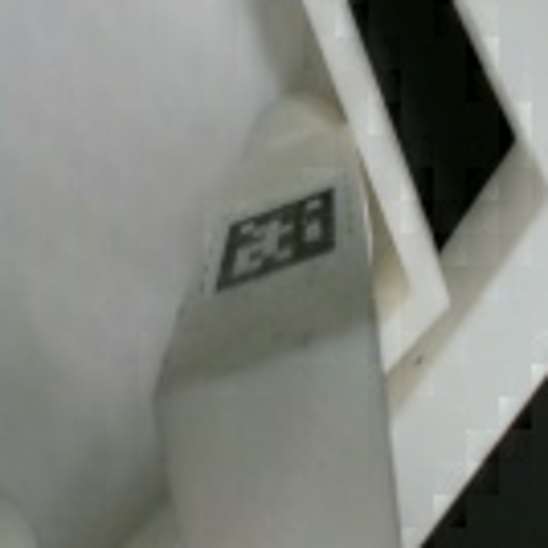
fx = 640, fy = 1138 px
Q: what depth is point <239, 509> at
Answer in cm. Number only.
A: 8.8
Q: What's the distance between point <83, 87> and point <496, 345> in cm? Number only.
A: 10.8
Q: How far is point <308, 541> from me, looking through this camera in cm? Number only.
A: 8.8
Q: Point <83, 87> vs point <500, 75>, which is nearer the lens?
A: point <500, 75>
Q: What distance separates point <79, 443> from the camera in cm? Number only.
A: 18.8
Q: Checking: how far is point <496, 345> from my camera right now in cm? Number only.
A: 14.7
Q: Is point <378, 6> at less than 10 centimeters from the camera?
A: nope
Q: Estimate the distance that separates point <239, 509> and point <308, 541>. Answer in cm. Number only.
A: 1.0
